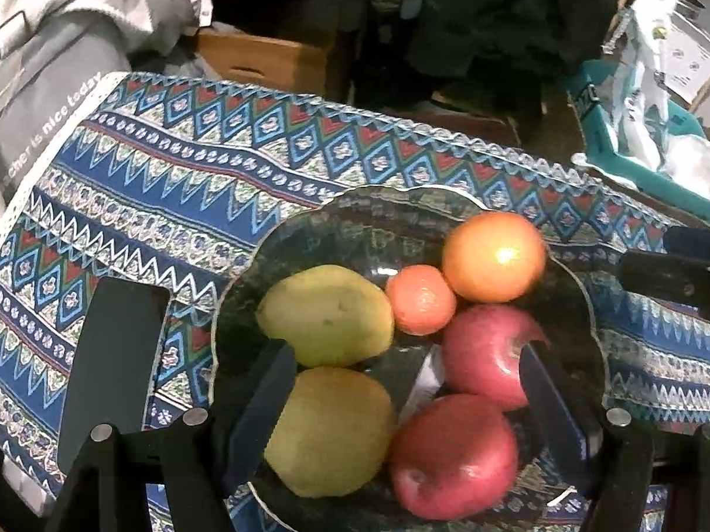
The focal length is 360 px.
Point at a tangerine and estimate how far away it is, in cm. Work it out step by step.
Location: (421, 299)
Edge pixels: (411, 265), (433, 334)
Size in the image = √((433 - 411)² + (334 - 265)²) = 72 px
True size ≈ 4.6 cm
Depth = focal length × true size / size in the image = 360 × 4.6 / 72 = 23.0 cm
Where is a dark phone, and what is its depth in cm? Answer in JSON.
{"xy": [112, 369], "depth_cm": 17.5}
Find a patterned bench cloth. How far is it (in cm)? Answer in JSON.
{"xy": [185, 158], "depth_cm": 26.3}
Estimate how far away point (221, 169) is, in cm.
26.4
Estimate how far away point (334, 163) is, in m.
0.293
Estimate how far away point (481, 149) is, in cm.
32.2
